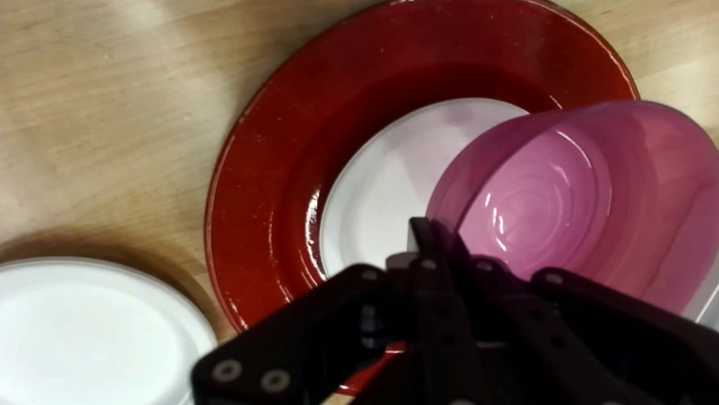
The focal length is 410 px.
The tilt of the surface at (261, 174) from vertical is 73 deg.
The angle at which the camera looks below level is 61 deg.
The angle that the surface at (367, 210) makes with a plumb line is 75 deg.
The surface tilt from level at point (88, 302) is 9 deg.
